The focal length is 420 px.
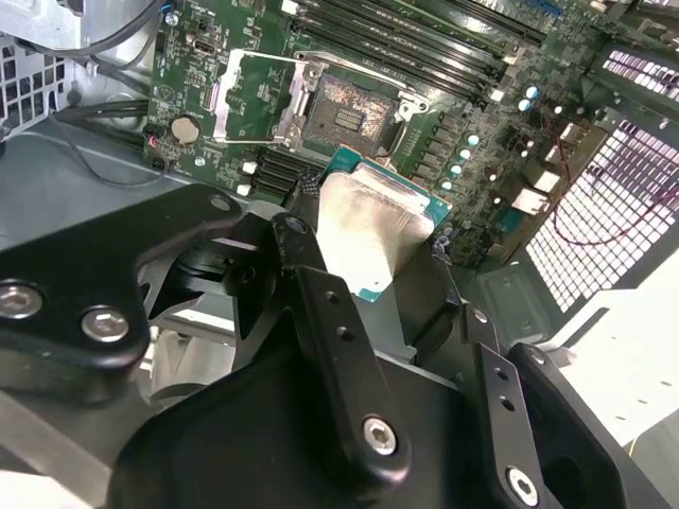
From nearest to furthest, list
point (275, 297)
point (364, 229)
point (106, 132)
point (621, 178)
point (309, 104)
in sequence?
point (275, 297), point (364, 229), point (621, 178), point (309, 104), point (106, 132)

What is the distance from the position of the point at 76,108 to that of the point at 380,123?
0.23 metres

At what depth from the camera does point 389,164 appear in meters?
0.33

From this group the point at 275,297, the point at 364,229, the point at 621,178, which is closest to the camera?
the point at 275,297

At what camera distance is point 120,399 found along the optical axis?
0.06 metres

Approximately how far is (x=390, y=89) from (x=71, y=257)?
27.1cm

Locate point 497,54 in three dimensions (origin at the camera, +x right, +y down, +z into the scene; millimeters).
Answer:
(108, -134, 282)

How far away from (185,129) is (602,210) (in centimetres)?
29.5

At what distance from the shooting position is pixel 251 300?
0.11 metres

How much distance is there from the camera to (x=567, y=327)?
251 mm

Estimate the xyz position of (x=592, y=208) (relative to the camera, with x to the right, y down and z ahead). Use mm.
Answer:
(168, -29, 275)

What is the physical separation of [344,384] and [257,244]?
0.05m

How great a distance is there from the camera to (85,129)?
13.34 inches

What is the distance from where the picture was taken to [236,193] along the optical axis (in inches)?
13.82

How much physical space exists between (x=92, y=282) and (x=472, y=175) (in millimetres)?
316

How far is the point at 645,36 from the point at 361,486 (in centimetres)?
26.3

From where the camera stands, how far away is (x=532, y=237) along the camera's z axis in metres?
0.33

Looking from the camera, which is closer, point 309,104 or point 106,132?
point 309,104

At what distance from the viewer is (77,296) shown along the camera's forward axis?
0.205 ft

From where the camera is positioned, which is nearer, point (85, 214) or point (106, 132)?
point (85, 214)

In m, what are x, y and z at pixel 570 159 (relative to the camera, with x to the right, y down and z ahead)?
(0.172, -0.069, 0.309)

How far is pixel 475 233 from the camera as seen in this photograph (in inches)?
14.54

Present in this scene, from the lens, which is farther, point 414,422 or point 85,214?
point 85,214
